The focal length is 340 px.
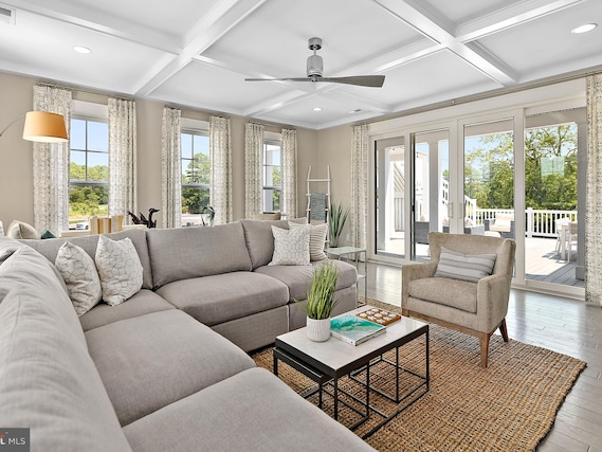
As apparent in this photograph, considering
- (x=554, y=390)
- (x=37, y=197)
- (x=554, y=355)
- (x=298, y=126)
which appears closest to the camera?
(x=554, y=390)

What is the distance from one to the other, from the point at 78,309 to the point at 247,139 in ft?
15.3

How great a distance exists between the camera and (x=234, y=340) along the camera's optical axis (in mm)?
2497

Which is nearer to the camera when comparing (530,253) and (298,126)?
(530,253)

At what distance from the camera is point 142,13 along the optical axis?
2.92m

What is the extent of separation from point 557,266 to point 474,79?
2.69 meters

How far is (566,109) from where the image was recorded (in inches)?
169

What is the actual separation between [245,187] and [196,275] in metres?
3.47

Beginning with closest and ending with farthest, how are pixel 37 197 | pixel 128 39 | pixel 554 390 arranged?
pixel 554 390 → pixel 128 39 → pixel 37 197

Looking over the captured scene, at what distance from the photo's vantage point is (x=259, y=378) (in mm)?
1354

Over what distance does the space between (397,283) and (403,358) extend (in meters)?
2.38

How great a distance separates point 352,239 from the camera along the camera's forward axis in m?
6.78

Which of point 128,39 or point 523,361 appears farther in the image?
point 128,39

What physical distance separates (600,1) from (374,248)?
4.60 metres

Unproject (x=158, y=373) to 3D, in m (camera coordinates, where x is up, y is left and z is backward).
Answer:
(-0.61, 0.60, -1.39)

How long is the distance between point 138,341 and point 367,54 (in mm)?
3604

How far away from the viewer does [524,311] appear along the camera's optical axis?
12.1 feet

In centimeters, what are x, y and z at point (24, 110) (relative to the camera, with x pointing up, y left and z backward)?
(143, 343, -411)

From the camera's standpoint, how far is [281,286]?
2822 mm

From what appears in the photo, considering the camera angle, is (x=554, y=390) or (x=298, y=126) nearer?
(x=554, y=390)

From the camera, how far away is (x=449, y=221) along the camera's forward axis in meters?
5.45

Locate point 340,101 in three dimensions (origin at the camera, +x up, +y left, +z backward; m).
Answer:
(1.94, -0.60, -5.24)

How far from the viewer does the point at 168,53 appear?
142 inches
